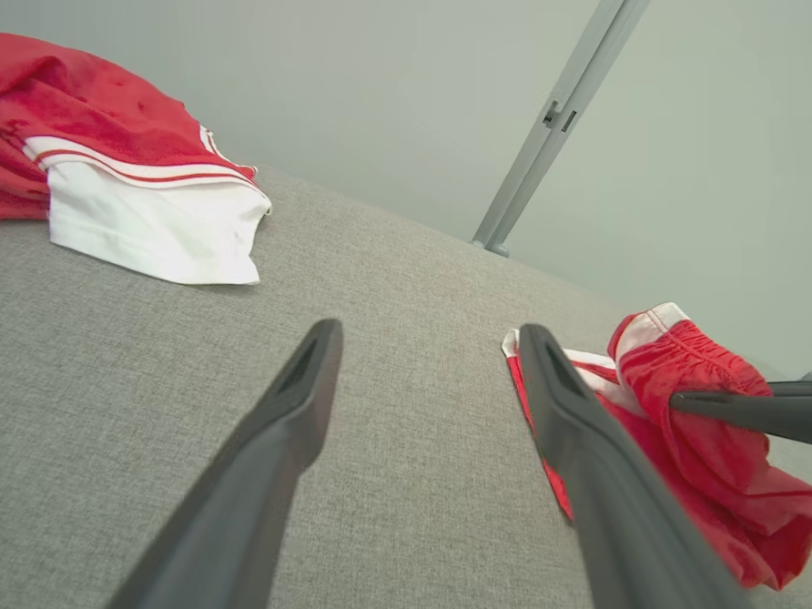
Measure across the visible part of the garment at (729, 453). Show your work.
Actual size ≈ 15.8 cm
Edges: (625, 318), (808, 554)
Apparent size = √((808 − 625)² + (554 − 318)²) = 299 px
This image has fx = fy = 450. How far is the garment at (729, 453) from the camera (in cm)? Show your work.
Depth = focal length × actual size / apparent size = 450 × 15.8 / 299 = 23.8 cm
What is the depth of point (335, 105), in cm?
65.3
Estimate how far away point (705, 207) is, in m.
0.79
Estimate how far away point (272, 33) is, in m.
0.59
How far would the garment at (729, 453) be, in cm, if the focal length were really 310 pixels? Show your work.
Depth = focal length × actual size / apparent size = 310 × 15.8 / 299 = 16.4 cm
